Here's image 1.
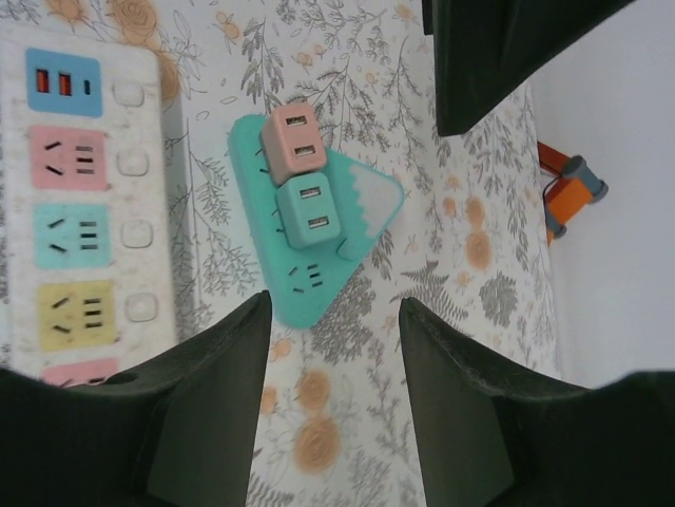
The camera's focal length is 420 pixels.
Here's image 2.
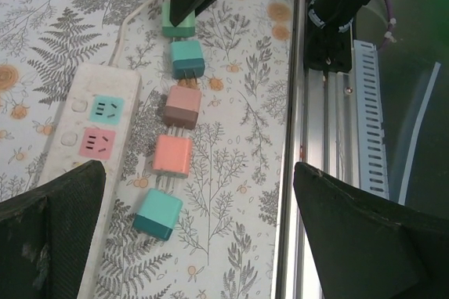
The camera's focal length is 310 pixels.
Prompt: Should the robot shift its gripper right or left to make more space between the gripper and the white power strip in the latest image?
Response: right

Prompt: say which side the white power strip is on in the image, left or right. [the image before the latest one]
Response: left

